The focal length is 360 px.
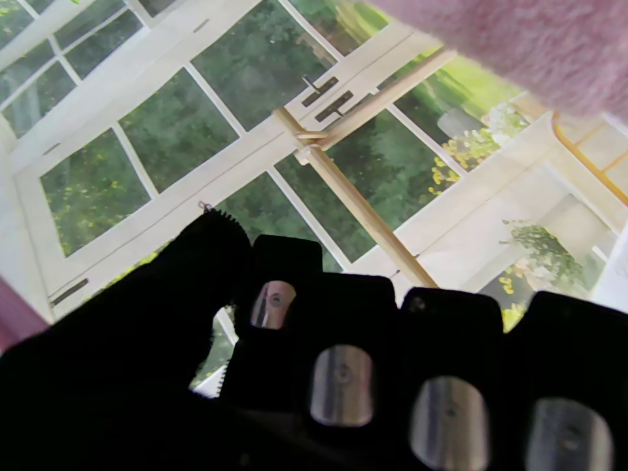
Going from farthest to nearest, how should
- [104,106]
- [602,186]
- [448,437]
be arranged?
[104,106]
[602,186]
[448,437]

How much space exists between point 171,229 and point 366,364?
22.85 inches

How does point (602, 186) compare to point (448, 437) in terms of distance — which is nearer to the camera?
point (448, 437)

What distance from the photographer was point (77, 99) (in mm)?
710

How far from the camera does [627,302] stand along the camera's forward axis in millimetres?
450

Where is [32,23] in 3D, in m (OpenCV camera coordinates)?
(-0.616, -0.462, 0.785)

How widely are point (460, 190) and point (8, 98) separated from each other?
2.969 feet

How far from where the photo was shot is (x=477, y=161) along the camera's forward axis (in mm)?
525

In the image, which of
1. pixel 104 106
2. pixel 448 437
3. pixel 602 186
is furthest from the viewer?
pixel 104 106

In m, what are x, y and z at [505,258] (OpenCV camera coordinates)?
(0.262, 0.032, 0.483)

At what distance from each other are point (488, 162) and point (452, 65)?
17.9 centimetres

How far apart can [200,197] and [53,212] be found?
0.933 ft

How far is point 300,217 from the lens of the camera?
1.798 feet

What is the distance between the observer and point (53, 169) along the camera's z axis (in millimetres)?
675

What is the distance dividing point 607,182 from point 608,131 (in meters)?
0.08

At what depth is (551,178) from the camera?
1.651 feet

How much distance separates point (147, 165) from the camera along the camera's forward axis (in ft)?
2.08

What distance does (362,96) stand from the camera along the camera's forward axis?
586mm

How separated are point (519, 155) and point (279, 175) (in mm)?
360

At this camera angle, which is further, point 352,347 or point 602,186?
point 602,186

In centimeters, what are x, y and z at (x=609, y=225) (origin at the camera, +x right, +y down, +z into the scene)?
(40.5, -1.4, 47.7)

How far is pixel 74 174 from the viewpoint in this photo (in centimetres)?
66.3
